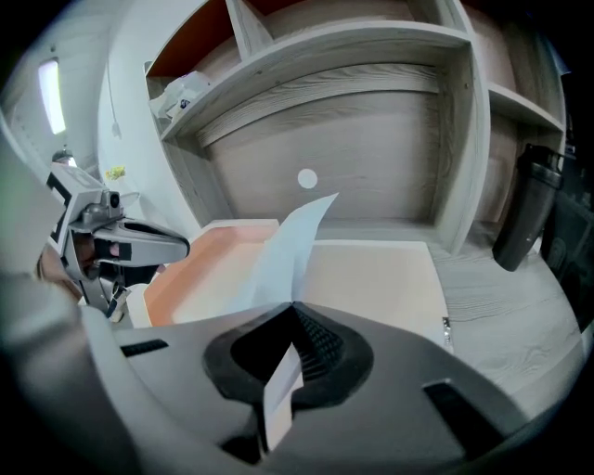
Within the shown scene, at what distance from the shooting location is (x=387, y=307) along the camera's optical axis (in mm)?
154

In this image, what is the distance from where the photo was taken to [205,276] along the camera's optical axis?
0.285 m

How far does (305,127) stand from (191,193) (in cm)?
35.1

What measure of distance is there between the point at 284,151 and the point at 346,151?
0.466 feet

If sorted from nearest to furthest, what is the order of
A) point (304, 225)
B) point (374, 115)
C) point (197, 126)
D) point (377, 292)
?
point (304, 225) → point (377, 292) → point (374, 115) → point (197, 126)

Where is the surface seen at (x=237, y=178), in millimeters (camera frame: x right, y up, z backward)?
(-179, 173, -393)

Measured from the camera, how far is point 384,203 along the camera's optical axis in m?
0.295

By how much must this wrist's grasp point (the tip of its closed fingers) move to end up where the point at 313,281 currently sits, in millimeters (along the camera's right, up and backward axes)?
(36, -22, -115)

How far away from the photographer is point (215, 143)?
0.337 meters

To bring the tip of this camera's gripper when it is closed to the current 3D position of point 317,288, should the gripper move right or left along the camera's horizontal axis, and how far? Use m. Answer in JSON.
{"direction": "right", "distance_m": 0.042}

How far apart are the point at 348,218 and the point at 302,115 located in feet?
0.870

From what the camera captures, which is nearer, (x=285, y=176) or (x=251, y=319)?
(x=251, y=319)

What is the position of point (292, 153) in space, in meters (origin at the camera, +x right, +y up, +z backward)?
(-0.007, 0.191, -0.300)

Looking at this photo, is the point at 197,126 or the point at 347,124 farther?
the point at 197,126

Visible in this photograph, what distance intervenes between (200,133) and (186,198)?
8.06 inches

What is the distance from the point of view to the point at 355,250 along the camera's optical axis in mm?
249

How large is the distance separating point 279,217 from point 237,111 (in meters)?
0.309

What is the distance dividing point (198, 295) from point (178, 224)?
2.440 ft

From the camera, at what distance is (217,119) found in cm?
27.7

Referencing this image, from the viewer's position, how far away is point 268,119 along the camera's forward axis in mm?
263

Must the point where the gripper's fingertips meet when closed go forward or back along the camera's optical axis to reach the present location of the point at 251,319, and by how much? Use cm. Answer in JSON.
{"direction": "back", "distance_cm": 2.8}

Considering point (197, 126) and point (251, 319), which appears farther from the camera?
point (197, 126)

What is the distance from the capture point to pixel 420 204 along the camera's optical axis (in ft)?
0.848

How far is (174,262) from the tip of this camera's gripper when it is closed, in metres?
0.137

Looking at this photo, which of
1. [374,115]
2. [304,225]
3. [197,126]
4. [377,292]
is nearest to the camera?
[304,225]

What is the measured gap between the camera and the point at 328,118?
23.0cm

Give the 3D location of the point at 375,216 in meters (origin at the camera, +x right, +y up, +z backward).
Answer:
(0.199, 0.047, -0.321)
